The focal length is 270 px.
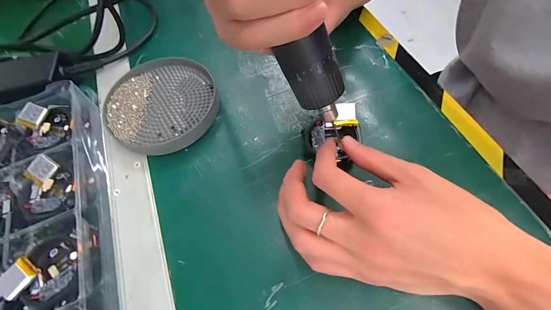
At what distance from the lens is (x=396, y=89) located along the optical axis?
27.6 cm

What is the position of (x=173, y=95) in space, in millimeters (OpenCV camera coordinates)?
(-109, -64, 288)

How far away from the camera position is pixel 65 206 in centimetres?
22.5

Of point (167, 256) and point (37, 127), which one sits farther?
point (37, 127)

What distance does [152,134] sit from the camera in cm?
26.6

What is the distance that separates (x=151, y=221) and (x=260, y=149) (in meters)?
0.115

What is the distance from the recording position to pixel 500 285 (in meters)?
0.150

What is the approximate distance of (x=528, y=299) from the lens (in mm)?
145

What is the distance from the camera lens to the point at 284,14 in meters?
0.134

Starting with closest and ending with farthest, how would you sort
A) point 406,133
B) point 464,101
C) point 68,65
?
1. point 406,133
2. point 68,65
3. point 464,101

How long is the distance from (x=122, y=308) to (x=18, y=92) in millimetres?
260

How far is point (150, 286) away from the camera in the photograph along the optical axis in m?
0.207

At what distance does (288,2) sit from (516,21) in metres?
0.249

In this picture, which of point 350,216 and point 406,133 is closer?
point 350,216

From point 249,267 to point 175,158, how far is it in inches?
4.92

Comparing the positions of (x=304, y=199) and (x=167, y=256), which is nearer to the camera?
(x=304, y=199)

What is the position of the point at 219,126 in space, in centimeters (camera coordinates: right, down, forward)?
(-5.8, -2.9, 27.5)

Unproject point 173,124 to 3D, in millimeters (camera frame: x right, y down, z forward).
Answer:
(-102, -31, 269)

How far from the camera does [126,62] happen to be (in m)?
0.330

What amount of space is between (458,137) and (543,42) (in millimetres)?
108

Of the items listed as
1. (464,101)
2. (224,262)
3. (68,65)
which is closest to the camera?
(224,262)

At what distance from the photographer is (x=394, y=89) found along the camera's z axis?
0.905 feet

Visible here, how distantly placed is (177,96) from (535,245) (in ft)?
1.009
